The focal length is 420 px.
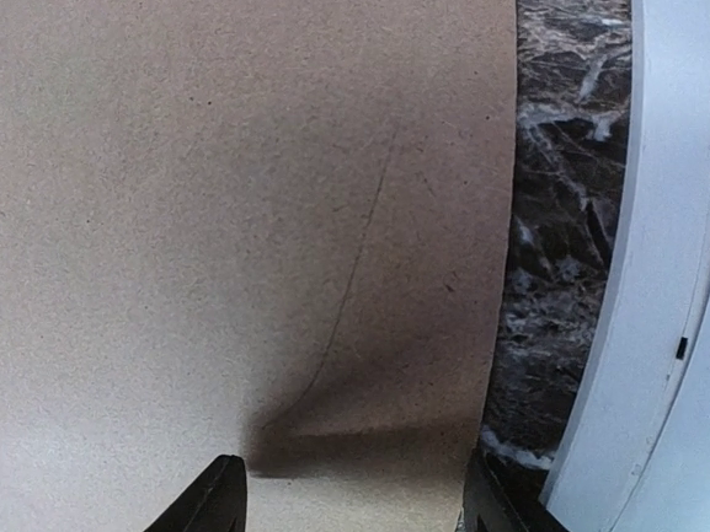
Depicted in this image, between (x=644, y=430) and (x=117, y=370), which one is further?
(x=117, y=370)

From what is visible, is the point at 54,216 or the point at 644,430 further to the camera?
the point at 54,216

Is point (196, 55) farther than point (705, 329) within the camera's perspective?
Yes

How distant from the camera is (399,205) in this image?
8.8 centimetres

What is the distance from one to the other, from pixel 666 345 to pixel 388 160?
0.07 m

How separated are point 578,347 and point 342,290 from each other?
0.178ft

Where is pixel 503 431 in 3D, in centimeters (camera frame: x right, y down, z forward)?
(3.6, 4.0, 9.2)

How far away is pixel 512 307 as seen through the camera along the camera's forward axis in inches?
3.49

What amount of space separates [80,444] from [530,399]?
13.1 centimetres

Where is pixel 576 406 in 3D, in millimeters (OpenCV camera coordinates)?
(50, 32, 83)

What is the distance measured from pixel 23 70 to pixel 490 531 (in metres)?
0.18

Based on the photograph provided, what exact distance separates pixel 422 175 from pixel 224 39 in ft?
0.19

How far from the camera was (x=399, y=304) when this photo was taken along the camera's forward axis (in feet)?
0.30

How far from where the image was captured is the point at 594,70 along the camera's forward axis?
0.244 feet

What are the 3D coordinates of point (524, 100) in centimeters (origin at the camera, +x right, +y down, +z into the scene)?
(3.7, -3.6, 8.2)

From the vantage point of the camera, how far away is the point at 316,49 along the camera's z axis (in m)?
0.09

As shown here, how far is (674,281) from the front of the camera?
0.07 m

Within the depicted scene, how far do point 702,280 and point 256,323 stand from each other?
0.10 meters

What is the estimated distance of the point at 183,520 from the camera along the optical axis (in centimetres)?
6.4

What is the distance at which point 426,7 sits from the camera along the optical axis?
0.08 metres

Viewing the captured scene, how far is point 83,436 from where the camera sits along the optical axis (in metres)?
0.11
